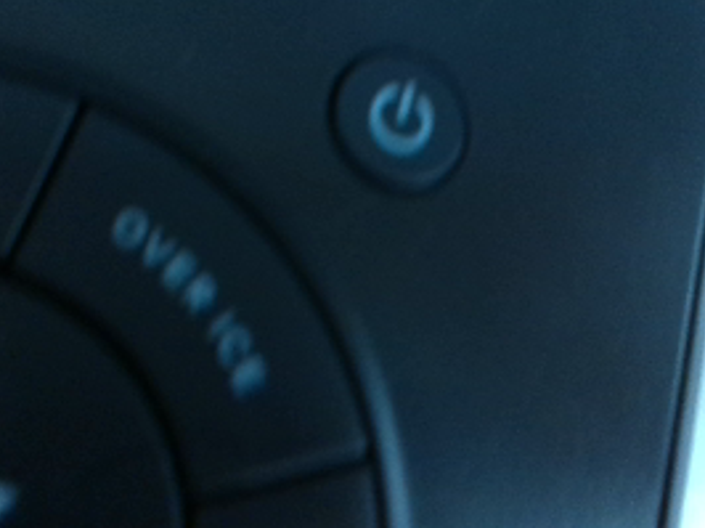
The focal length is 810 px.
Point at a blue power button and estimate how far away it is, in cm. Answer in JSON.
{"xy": [398, 123], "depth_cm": 6.8}
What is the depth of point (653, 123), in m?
0.075
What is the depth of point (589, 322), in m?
0.068
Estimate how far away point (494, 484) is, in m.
0.062
